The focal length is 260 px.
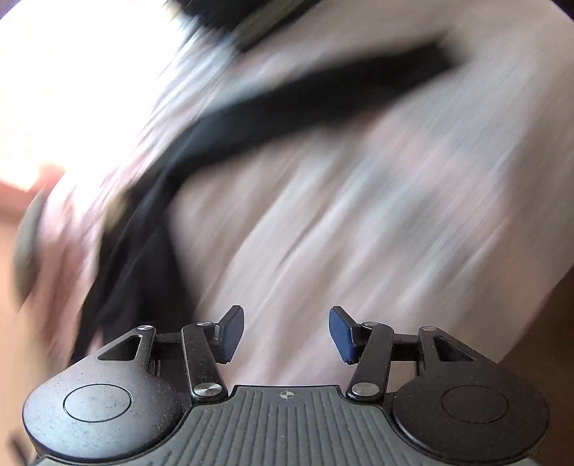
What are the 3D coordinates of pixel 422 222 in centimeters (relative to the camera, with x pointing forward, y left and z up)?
(13.4, -7.7, 1.4)

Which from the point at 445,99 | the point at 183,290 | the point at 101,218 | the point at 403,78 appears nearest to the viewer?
the point at 445,99

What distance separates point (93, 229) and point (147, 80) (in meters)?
0.454

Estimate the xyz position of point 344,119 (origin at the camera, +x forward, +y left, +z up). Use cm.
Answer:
(18.5, -4.7, 9.8)

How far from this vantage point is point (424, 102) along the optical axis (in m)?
0.144

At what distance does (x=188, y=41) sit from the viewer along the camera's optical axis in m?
0.491

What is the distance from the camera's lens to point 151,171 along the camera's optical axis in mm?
377

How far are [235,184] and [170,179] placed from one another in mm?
130

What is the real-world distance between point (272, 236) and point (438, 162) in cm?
12.7

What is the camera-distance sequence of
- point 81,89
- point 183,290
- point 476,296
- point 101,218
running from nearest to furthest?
point 476,296, point 183,290, point 101,218, point 81,89

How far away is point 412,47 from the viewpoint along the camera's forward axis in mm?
154

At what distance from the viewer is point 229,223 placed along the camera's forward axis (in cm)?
23.4

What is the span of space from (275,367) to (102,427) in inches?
5.82

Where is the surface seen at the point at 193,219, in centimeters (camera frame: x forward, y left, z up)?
(26.8, 9.3, 3.0)

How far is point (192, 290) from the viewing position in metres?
0.249

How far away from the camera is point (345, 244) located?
0.162 meters

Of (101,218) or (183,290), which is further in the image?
(101,218)

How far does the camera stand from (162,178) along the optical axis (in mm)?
333

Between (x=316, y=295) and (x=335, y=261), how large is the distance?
2.4 centimetres

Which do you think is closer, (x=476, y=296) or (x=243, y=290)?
(x=476, y=296)

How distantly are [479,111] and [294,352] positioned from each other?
199 millimetres

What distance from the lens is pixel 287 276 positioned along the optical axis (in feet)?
0.601

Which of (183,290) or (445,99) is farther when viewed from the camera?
(183,290)
